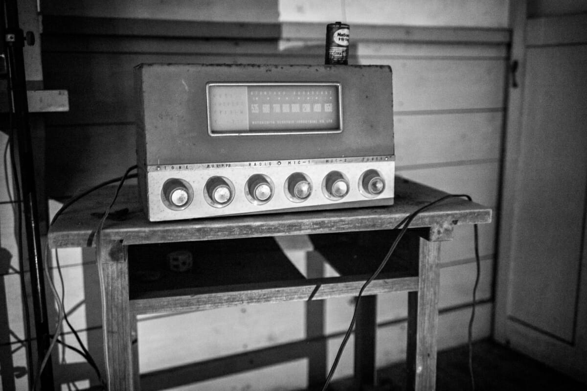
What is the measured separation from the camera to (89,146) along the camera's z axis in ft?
5.14

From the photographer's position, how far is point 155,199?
106cm

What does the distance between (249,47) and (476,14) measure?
32.6 inches

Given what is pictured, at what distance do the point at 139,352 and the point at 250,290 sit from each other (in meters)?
0.71

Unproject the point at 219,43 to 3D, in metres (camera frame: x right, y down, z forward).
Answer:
(-0.21, -0.43, 1.64)

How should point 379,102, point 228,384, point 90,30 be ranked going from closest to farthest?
point 379,102 → point 90,30 → point 228,384

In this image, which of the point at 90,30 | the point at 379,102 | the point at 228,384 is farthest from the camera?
the point at 228,384

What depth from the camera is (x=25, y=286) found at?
1.53 meters

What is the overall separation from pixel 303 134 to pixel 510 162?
1.22 metres

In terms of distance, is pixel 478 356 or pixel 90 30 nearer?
pixel 90 30

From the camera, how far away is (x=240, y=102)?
1.09m

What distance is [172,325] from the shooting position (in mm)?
1734

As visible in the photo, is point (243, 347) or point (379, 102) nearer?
point (379, 102)

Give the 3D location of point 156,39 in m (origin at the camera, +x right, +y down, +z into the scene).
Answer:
(-0.37, -0.42, 1.57)

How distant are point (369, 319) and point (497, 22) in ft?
3.70

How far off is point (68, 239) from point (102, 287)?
11 centimetres

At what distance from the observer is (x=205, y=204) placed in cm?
108

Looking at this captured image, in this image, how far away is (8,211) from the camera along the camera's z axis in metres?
1.50

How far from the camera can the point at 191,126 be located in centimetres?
107

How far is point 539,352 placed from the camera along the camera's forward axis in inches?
81.0

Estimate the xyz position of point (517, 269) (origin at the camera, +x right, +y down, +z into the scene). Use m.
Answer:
(0.81, 0.27, 2.12)

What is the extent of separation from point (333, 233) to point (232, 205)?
0.63 meters

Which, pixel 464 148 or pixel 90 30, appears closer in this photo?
pixel 90 30
